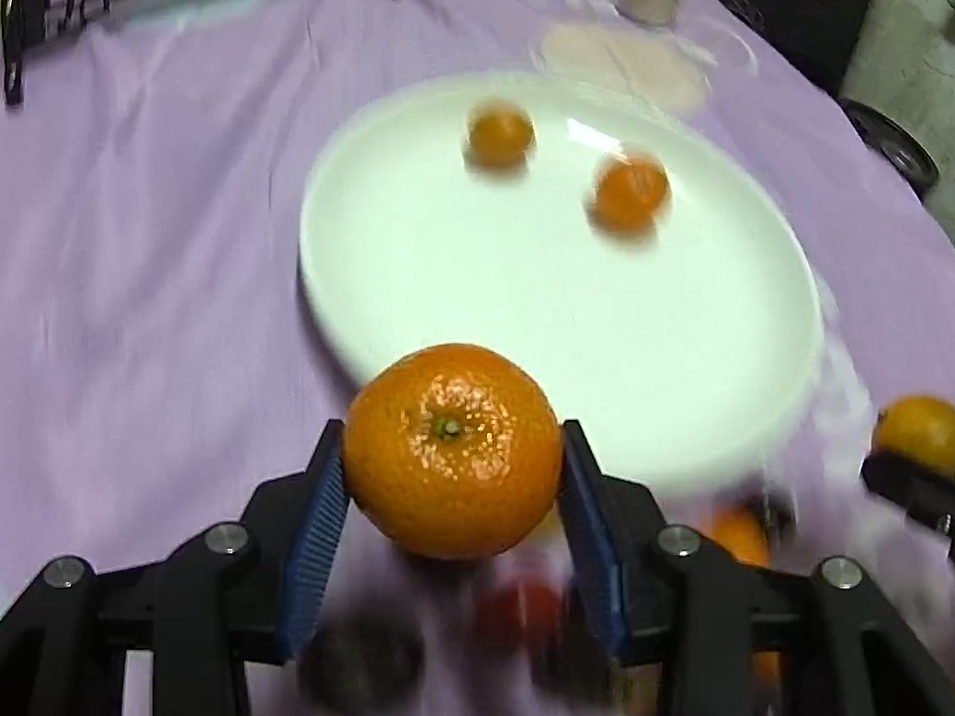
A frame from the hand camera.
<question>Looking at this photo, what's the depth of the large orange at x=452, y=441 in cm?</question>
<answer>In camera coordinates, the large orange at x=452, y=441 has a depth of 9.8 centimeters.</answer>
<question>How broad is the large orange at x=452, y=441 in cm?</question>
<answer>The physical width of the large orange at x=452, y=441 comes out to 4.1 centimeters.</answer>
<question>How much distance separates the camera from the white oval plate at x=682, y=346 in cm?</question>
<answer>The white oval plate at x=682, y=346 sits 25.2 centimeters from the camera.</answer>
